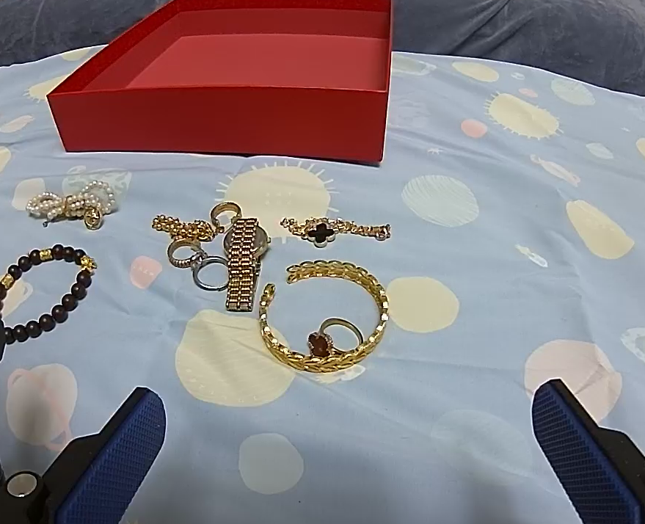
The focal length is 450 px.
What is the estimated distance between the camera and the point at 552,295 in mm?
210

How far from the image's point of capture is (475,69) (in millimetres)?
399

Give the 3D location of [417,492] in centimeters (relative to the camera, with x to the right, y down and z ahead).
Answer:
(3.4, 8.4, 14.6)

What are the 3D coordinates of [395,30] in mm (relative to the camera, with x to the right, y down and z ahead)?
(132, -430, 754)

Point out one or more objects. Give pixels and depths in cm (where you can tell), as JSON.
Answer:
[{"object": "gold bangle", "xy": [332, 327]}, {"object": "gold watch", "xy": [244, 255], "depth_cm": 21.7}]

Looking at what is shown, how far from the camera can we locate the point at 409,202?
0.843 ft

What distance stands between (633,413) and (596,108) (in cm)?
32.1

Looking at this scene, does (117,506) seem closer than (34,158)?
Yes

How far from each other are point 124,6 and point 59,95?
2.279 ft

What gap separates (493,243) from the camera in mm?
236

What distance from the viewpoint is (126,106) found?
0.264 metres

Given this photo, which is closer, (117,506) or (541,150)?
(117,506)

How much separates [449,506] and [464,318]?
0.088 m

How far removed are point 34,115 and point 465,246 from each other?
1.229ft

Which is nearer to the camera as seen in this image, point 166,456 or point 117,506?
point 117,506

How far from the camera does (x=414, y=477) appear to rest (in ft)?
0.493

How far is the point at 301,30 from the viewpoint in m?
0.433

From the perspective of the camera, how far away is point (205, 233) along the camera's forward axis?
0.769ft
